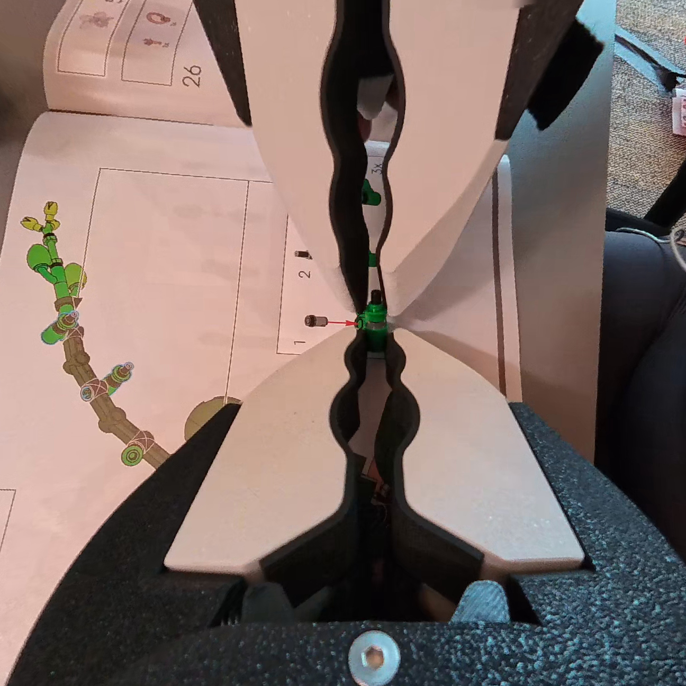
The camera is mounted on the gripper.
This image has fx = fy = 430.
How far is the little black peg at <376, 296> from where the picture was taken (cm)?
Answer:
It's roughly 13.1 cm from the lens.
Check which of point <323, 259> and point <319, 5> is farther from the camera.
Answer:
Point <323, 259> is further away.
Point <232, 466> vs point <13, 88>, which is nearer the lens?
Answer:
Closer: point <232, 466>
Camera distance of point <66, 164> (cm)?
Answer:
16.4 cm from the camera.
